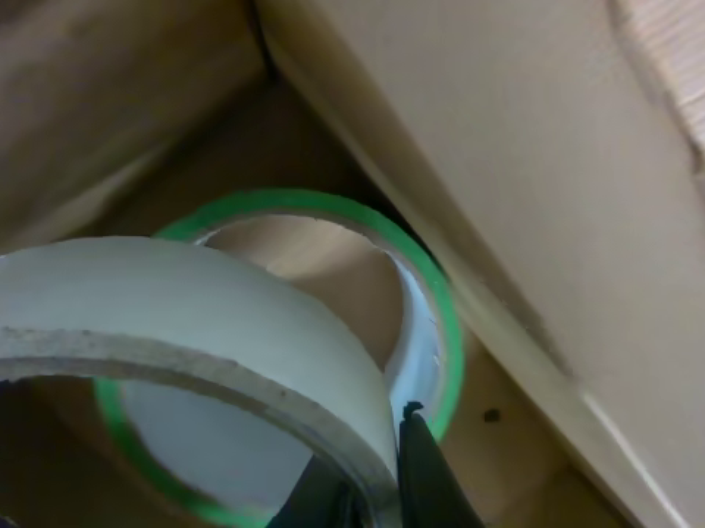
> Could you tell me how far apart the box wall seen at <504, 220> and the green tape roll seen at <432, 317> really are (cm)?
Roughly 5 centimetres.
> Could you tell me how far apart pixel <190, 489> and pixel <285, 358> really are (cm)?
Roughly 8 centimetres.
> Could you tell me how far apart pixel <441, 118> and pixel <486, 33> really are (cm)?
Roughly 3 centimetres.
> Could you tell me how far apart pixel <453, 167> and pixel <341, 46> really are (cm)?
Roughly 2 centimetres.
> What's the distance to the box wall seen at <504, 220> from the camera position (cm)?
Roughly 7 centimetres.
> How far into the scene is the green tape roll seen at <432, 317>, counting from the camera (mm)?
Roughly 117 millimetres.
